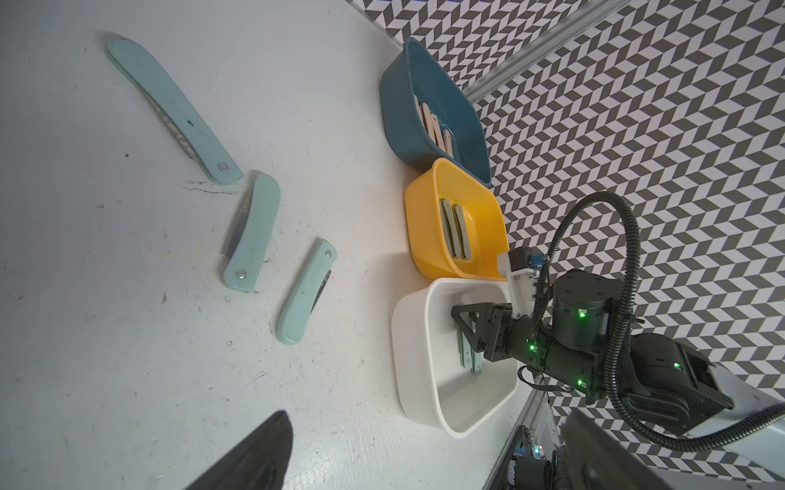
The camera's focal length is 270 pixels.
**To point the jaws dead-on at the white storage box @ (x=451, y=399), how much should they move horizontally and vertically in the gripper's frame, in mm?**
Move the gripper 50 mm to the right and 256 mm down.

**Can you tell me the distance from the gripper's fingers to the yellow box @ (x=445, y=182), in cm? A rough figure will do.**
Something like 42 cm.

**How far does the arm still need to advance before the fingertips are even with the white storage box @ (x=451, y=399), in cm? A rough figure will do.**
That'd be 21 cm.

